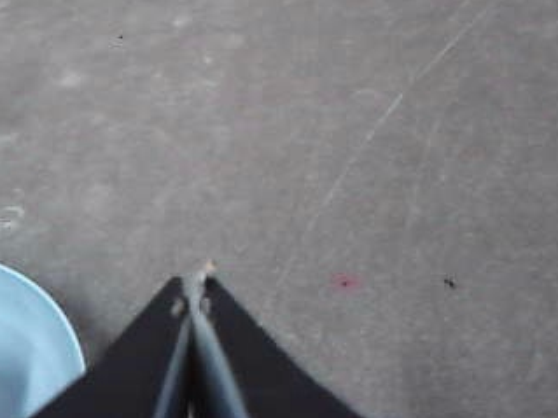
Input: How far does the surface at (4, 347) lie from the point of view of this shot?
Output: Somewhere near 11.2 inches.
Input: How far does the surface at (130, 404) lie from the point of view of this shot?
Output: Somewhere near 3.5 inches.
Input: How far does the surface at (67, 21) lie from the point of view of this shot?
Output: Somewhere near 20.7 inches.
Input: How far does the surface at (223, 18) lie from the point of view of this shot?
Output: Somewhere near 19.4 inches.
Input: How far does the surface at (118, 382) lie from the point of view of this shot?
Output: Somewhere near 3.6 inches.
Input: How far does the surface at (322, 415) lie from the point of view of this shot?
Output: Somewhere near 3.5 inches.
